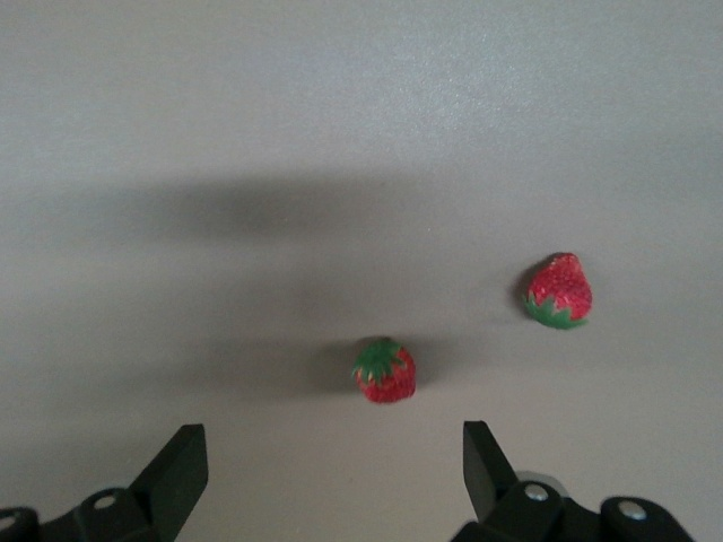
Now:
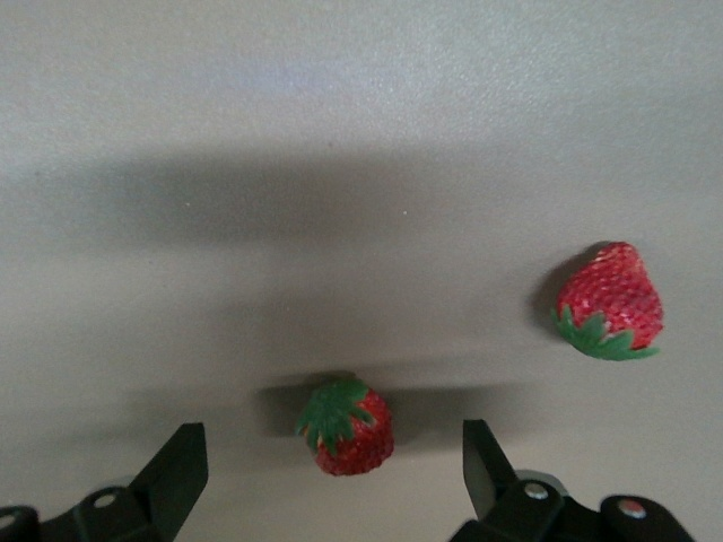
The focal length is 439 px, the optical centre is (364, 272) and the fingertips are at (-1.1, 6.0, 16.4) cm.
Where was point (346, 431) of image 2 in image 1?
[388, 371]
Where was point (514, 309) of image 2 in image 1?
[498, 295]
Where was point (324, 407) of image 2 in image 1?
[373, 355]
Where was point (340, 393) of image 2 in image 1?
[383, 347]
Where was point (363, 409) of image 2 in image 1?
[398, 358]
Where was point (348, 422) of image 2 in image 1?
[389, 365]
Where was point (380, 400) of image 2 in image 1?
[408, 354]
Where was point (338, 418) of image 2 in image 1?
[382, 363]
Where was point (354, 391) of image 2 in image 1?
[392, 346]
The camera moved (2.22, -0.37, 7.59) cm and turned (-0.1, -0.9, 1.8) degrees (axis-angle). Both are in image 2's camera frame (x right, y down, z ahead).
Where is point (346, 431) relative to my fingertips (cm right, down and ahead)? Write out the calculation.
In image 1: (388, 371)
Lens distortion: small
Corrected for the turn = (388, 371) rotated by (0.1, 0.9, -1.8) degrees = (398, 369)
Disparity in y = 369 − 431 = -62 px
Pixels from centre = 369 − 272 = 97 px
Depth = (focal length × move down − pixels from centre × move ahead) / disparity = (439 × (-0.37) − 97 × 7.59) / (-62) = (-162.43 − 736.23) / (-62) = -898.66 / (-62) = 14.5 cm
Right of the camera = (x − centre x) × depth / focal length = (346 − 364) × 14.5 / 439 = -0.6 cm
Down from the camera = (y − centre y) × depth / focal length = (431 − 272) × 14.5 / 439 = 5.3 cm
From the fingertips = (right, down, depth) − fingertips = (-0.6, 5.3, 14.5) − (-1.1, 6.0, 16.4) = (0.5, -0.7, -1.9) cm
Between the fingers? yes
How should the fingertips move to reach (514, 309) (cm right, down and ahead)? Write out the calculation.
In image 1: (498, 295)
Lens distortion: small
Corrected for the turn = (498, 295) rotated by (0.1, 0.9, -1.8) degrees = (506, 290)
Disparity in y = 290 − 309 = -19 px
Pixels from centre = 290 − 272 = 18 px
Depth = (focal length × move down − pixels from centre × move ahead) / disparity = (439 × (-0.37) − 18 × 7.59) / (-19) = (-162.43 − 136.62) / (-19) = -299.05 / (-19) = 15.7 cm
Right of the camera = (x − centre x) × depth / focal length = (514 − 364) × 15.7 / 439 = 5.4 cm
Down from the camera = (y − centre y) × depth / focal length = (309 − 272) × 15.7 / 439 = 1.3 cm
From the fingertips = (right, down, depth) − fingertips = (5.4, 1.3, 15.7) − (-1.1, 6.0, 16.4) = (6.5, -4.7, -0.7) cm
Between the fingers? no
